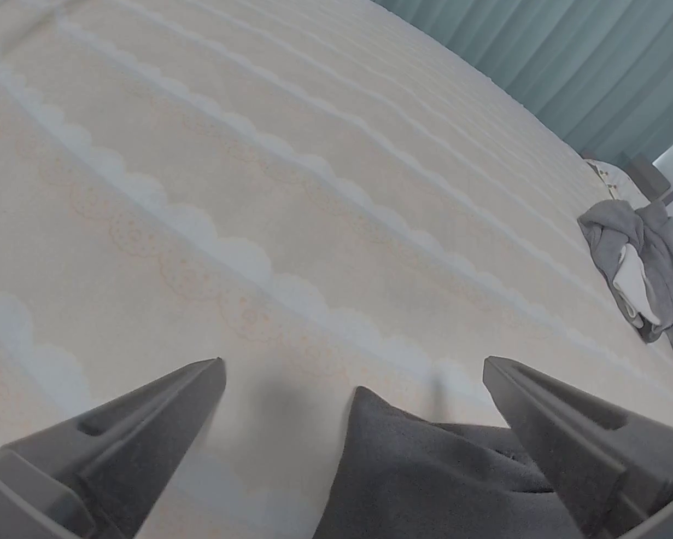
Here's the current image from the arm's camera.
Can you tell how far the surface at (x=170, y=391) is from the camera?
Answer: about 70 mm
Depth-wise, which is further back, the surface at (x=309, y=399) or the surface at (x=509, y=329)?
Answer: the surface at (x=509, y=329)
Estimate the distance between the camera and the surface at (x=203, y=343).
Answer: about 96 mm
How far does the surface at (x=116, y=332) lie from the point of view of this shot?
Answer: about 84 mm
